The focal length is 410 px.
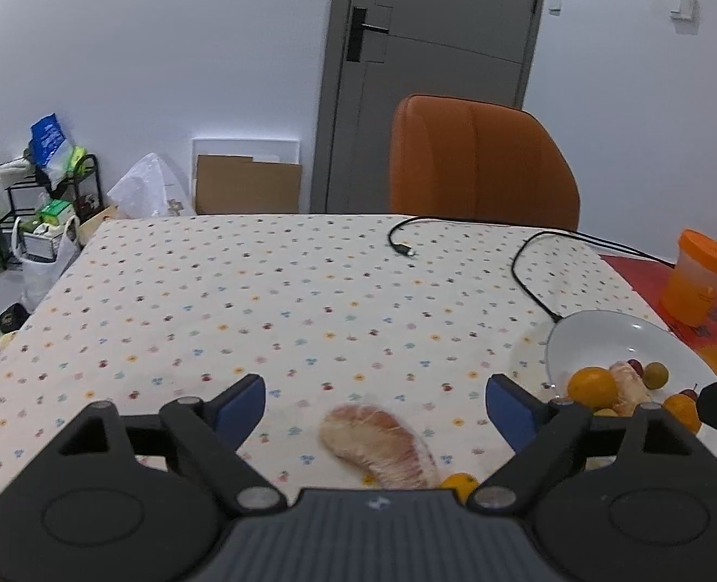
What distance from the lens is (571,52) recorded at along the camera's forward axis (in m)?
1.172

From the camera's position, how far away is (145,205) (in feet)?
4.550

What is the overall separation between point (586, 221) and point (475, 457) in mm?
1246

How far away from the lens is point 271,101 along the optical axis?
147.0 cm

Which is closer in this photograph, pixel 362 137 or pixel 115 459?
pixel 115 459

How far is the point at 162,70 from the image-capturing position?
1.311 meters

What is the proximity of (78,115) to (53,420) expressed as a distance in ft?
5.662

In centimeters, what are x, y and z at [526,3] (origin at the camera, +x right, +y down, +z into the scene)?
(69.5, -122.2, 128.6)

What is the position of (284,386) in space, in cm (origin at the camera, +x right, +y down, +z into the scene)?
(-5.3, 6.8, 28.0)

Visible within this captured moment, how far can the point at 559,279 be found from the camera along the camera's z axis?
0.449 metres

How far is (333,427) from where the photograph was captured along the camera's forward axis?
24.3cm

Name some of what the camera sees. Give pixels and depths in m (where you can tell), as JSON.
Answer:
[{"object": "chair", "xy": [482, 167], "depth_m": 0.711}, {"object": "tablecloth", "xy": [274, 313], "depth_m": 0.345}, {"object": "peeled pomelo segment", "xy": [379, 446], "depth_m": 0.222}, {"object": "small orange", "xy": [459, 482]}]

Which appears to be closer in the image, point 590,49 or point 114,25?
point 590,49

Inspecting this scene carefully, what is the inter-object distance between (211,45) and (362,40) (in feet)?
1.956

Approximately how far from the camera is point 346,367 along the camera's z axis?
0.304 metres

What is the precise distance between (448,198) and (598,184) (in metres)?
0.822

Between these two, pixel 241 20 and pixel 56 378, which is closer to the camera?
pixel 56 378

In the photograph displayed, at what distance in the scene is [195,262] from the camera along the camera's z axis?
0.399 metres
